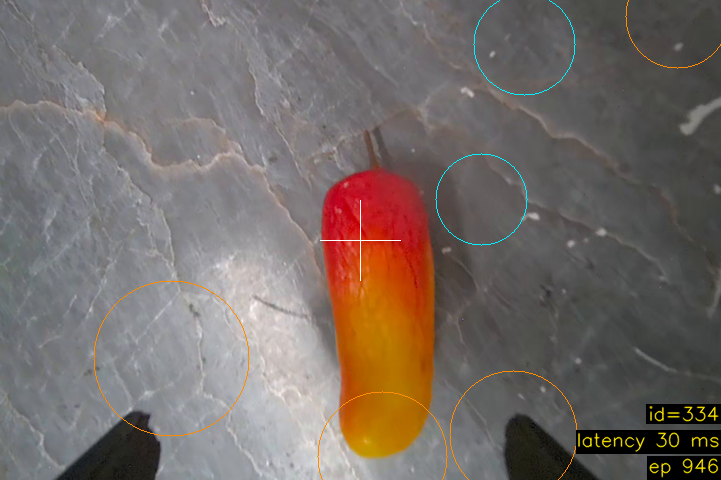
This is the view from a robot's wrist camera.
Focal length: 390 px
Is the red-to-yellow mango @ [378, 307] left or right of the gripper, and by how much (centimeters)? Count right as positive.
1.4

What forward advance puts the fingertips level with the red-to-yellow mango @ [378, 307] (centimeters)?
3.1

